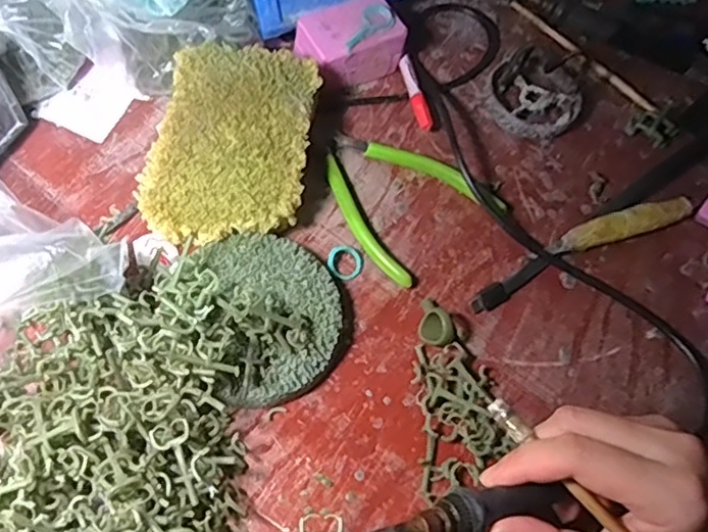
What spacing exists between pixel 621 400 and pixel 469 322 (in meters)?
0.099

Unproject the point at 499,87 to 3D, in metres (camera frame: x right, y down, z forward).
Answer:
(0.104, -0.131, 0.487)

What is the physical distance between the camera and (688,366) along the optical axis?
406mm

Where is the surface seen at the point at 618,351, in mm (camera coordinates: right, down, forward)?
(160, 54, 403)

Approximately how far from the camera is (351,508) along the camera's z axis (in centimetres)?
32.9

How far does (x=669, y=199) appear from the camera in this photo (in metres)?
0.471

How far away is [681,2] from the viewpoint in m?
0.565

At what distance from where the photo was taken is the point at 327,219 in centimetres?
41.5

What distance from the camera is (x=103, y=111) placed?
1.385 feet

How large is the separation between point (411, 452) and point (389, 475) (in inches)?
0.73

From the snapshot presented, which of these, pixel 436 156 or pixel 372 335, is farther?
pixel 436 156

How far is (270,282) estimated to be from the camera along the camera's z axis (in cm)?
35.7

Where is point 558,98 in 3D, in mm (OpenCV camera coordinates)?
(145, -120, 482)

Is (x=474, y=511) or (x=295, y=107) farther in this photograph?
(x=295, y=107)

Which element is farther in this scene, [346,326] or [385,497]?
[346,326]

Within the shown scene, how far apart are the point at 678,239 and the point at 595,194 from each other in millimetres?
62

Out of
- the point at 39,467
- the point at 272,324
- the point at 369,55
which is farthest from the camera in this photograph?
the point at 369,55

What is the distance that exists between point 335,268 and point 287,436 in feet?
0.369

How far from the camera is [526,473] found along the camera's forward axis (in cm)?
29.5

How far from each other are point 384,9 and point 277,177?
16.4 cm

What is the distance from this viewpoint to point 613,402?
38.9cm

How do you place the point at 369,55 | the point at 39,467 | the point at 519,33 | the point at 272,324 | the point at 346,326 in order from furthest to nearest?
the point at 519,33 > the point at 369,55 > the point at 346,326 > the point at 272,324 > the point at 39,467
